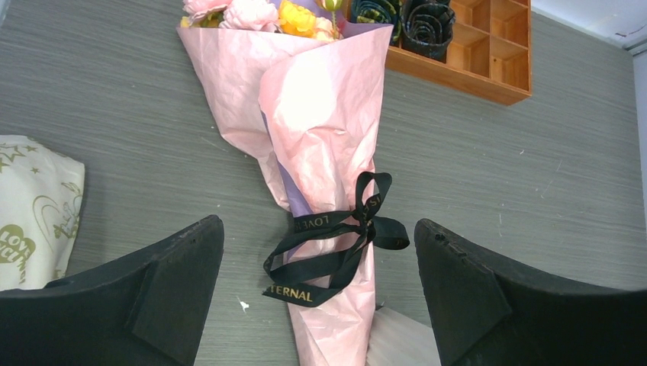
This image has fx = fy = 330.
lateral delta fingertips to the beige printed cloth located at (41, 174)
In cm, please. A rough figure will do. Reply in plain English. The side-to-side move that centers the gripper on the beige printed cloth located at (41, 174) is 26 cm to the left.
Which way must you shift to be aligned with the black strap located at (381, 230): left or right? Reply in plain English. For alignment with the black strap located at (381, 230), the direction of travel is right.
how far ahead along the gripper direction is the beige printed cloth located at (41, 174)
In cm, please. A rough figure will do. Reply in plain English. In the pointing direction, the distance still to close between the jaws and the beige printed cloth located at (41, 174) is 12 cm.
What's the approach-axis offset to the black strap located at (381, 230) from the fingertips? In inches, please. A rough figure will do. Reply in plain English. Along where the gripper points, the separation between its tips and the black strap located at (381, 230) is 5 in.
